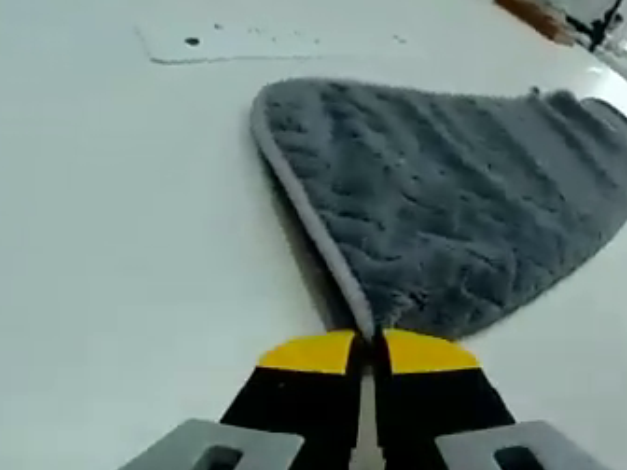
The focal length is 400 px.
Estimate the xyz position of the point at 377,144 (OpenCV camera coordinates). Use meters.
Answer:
(0.029, -0.041, 0.176)

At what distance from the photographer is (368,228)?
0.14 meters

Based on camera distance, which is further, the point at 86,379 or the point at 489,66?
the point at 489,66

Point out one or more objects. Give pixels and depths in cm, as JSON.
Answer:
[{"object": "faint marked strip", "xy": [271, 40], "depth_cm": 26.4}, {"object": "grey plush towel", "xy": [459, 183], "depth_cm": 18.2}]

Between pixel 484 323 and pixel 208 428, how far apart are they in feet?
0.36

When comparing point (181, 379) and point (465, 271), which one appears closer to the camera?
point (181, 379)

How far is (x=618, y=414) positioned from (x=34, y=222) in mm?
262

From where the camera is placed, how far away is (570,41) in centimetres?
104.6

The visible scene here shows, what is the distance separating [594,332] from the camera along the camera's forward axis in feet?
0.56

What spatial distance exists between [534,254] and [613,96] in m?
0.91

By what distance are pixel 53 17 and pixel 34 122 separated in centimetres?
11.6

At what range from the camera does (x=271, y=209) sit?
161 millimetres

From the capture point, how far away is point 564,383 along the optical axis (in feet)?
0.47

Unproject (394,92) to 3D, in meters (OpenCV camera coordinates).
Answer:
(0.050, -0.089, 0.233)

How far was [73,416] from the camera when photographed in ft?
0.29

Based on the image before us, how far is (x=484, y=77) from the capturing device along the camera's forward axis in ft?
1.25

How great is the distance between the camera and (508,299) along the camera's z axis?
0.15 metres
